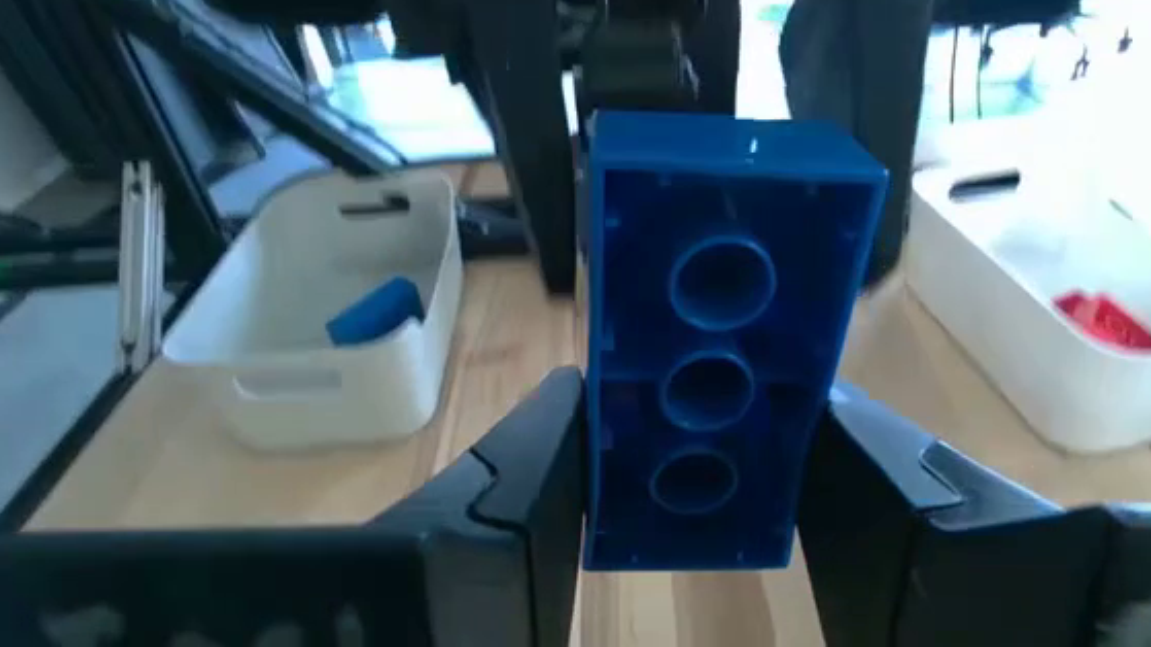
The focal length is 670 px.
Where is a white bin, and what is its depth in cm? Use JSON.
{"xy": [305, 392], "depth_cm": 36.4}
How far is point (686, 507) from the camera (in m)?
0.094
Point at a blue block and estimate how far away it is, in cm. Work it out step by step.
Position in the image: (736, 202)
Opposite edges: (588, 340), (840, 342)
Apparent size = sqrt((840 - 588)^2 + (342 - 340)^2) = 252 px
Physical size: about 3.1 cm
Depth = focal length * physical size / apparent size = 670 * 3.1 / 252 = 8.2 cm
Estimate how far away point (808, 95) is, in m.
0.103
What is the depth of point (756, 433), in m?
0.092
